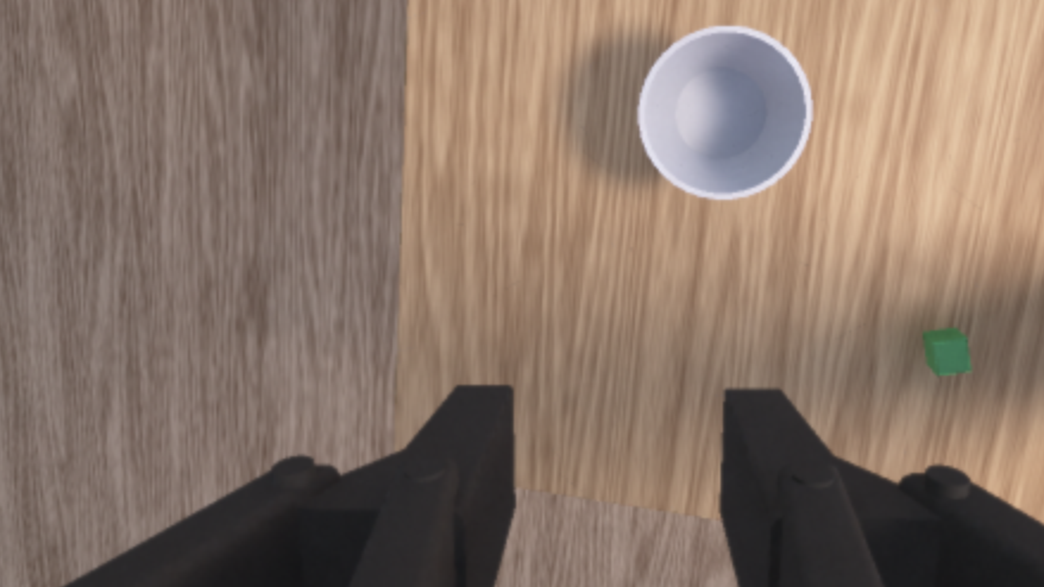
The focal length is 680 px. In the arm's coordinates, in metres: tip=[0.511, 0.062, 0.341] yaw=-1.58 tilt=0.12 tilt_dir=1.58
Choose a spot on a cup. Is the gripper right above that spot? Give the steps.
Cup: at (726, 112)
Going straight down, the gripper lands at: (682, 197)
Gap right in the image ≈ 0.026 m
Gap up in the image ≈ 0.052 m
Image right, in the arm's axes = (cos(yaw), sin(yaw)) = (cos(-1.58), sin(-1.58)) = (-0.009, -1.000)
Image up, in the arm's axes = (-sin(yaw), cos(yaw)) = (1.000, -0.009)
Move = gap right × image right + gap up × image up = 0.026 × (-0.009, -1.000) + 0.052 × (1.000, -0.009) = (0.052, -0.026) m
Goal = tip + move = (0.511, 0.062) + (0.052, -0.026) = (0.563, 0.036) m
Length of the move = √(0.052² + (-0.026)²) = 0.058 m
Lined up (within 0.02 m)? 0.058 ≥ 0.02, so no
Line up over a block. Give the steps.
Block: at (947, 352)
Going straight down, the gripper lands at: (682, 197)
Gap right in the image ≈ 0.158 m
Gap up in the image ≈ -0.085 m
Image right, in the arm's axes = (cos(yaw), sin(yaw)) = (cos(-1.58), sin(-1.58)) = (-0.009, -1.000)
Image up, in the arm's axes = (-sin(yaw), cos(yaw)) = (1.000, -0.009)
Move = gap right × image right + gap up × image up = 0.158 × (-0.009, -1.000) + (-0.085) × (1.000, -0.009) = (-0.086, -0.157) m
Goal = tip + move = (0.511, 0.062) + (-0.086, -0.157) = (0.425, -0.095) m
Length of the move = √((-0.086)² + (-0.157)²) = 0.179 m
Lined up before the move (within 0.02 m)? 0.179 ≥ 0.02, so no
